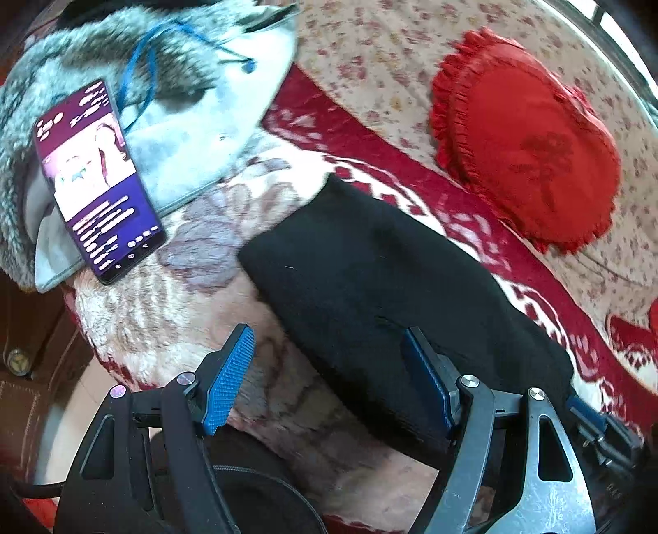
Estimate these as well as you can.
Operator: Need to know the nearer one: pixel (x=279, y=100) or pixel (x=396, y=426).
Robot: Should be pixel (x=396, y=426).
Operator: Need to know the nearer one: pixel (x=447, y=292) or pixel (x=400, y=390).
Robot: Should be pixel (x=400, y=390).
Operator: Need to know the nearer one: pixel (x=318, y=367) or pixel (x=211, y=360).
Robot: Should be pixel (x=211, y=360).
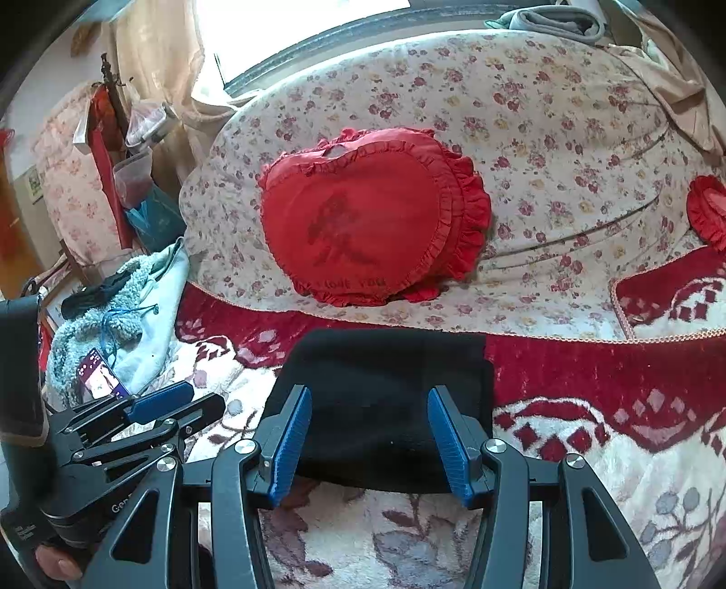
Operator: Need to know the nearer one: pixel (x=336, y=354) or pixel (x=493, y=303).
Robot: Should be pixel (x=336, y=354).
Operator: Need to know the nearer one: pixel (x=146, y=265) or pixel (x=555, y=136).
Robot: Should be pixel (x=555, y=136).
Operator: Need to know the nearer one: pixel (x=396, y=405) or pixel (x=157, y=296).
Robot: Should be pixel (x=396, y=405).
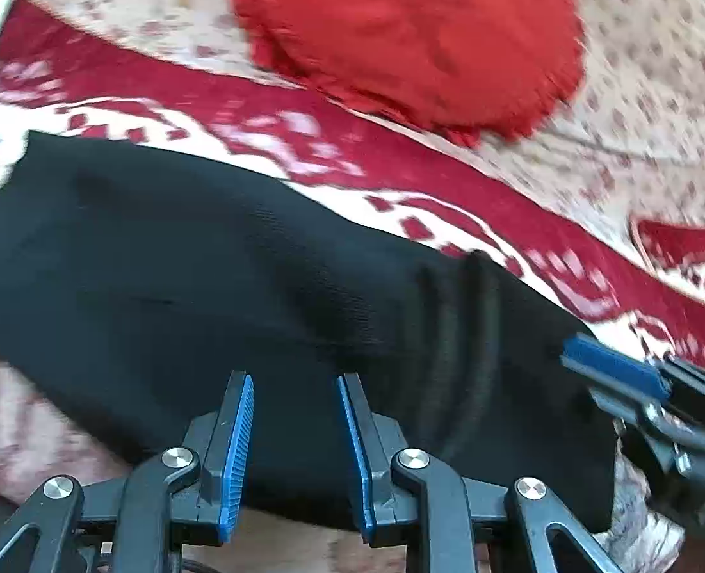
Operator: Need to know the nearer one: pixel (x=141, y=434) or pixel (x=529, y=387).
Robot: Should be pixel (x=141, y=434).
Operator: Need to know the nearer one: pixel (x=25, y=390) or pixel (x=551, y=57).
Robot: Should be pixel (x=25, y=390).
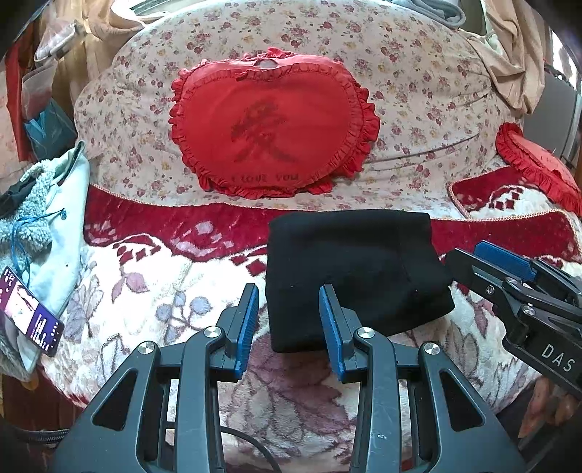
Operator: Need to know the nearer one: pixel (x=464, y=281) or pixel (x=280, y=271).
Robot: Should be pixel (x=464, y=281).
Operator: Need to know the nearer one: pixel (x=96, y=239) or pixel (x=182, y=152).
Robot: Should be pixel (x=96, y=239).
